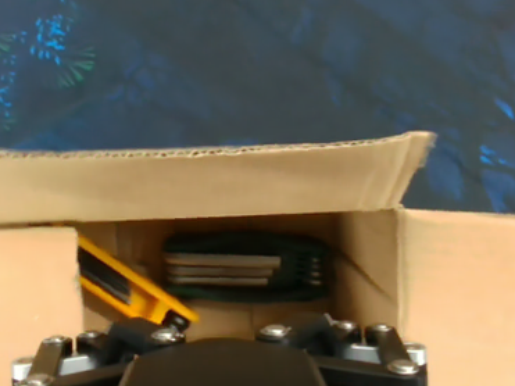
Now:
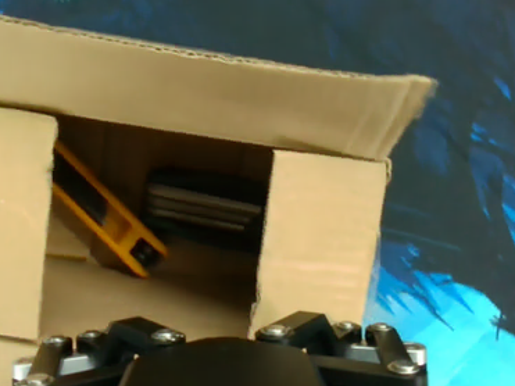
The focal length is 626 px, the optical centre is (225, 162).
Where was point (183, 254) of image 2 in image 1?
[218, 316]
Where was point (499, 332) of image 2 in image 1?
out of view
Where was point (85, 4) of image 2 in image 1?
[89, 85]
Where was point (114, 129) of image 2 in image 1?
hidden
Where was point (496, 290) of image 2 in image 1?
out of view
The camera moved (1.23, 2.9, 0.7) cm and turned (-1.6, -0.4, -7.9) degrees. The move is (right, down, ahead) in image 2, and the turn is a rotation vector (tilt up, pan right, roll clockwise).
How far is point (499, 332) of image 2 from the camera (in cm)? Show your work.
In image 1: out of view, so can't triangulate
Depth ≈ 45.2 cm
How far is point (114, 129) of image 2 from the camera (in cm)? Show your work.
In image 1: hidden, so can't triangulate
Depth ≈ 42.4 cm
